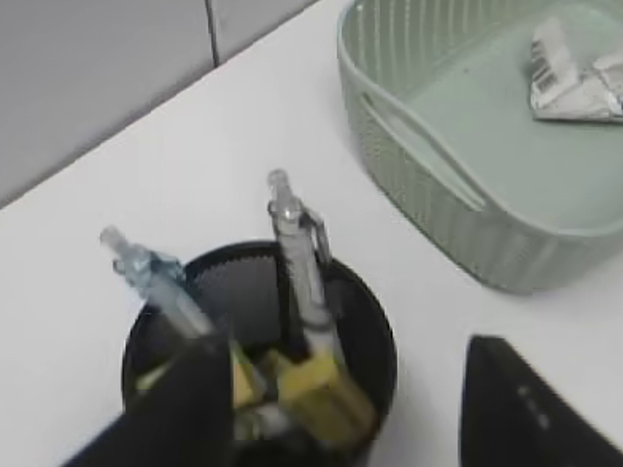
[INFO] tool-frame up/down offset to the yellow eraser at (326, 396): down by 6.8 cm
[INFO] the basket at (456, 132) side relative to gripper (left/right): right
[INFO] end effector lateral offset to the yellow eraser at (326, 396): left by 0.4 cm
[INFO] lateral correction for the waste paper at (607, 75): right
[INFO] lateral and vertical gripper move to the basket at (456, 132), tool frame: right by 6.1 cm, down by 4.4 cm
